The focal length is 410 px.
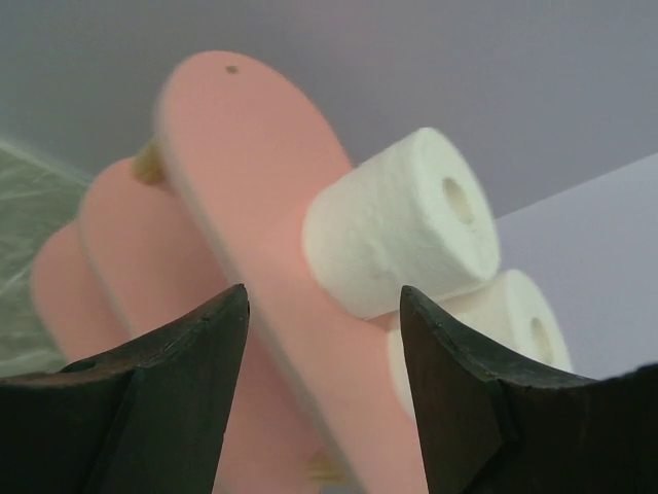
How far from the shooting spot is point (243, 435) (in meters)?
0.384

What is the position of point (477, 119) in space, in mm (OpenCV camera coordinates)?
(151, -134, 432)

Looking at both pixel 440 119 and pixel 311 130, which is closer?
pixel 311 130

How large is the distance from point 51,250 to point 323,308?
14.95 inches

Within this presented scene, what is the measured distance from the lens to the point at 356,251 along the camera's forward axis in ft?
0.870

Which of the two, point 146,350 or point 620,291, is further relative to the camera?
point 620,291

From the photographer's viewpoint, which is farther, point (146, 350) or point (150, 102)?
point (150, 102)

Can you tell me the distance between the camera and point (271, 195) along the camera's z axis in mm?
287

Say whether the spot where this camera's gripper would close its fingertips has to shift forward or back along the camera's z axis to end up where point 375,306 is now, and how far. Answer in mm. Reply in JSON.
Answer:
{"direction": "forward", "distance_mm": 139}

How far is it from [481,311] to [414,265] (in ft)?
0.213

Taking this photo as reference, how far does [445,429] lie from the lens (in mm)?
85

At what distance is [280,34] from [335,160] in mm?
133

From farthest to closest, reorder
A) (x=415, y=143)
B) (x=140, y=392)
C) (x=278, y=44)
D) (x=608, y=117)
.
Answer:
(x=608, y=117) → (x=278, y=44) → (x=415, y=143) → (x=140, y=392)

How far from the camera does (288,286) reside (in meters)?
0.267

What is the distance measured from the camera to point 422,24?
14.21 inches

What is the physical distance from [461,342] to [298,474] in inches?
15.38

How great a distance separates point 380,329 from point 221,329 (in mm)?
221

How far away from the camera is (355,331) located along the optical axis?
298 millimetres

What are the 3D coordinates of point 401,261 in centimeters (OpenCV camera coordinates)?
(4.0, 1.1, 25.2)

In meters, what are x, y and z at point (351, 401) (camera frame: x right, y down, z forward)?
(0.010, 0.105, 0.269)

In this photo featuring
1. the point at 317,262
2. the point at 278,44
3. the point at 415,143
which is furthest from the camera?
the point at 278,44

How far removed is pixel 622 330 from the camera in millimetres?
375

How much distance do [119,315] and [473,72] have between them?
0.398m

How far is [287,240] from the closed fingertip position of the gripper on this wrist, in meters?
0.138

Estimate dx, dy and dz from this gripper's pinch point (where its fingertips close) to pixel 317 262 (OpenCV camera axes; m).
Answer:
(-0.009, -0.006, 0.137)

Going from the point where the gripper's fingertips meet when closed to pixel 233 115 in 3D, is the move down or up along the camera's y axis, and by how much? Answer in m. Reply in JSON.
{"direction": "up", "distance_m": 0.111}

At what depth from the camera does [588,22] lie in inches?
13.68
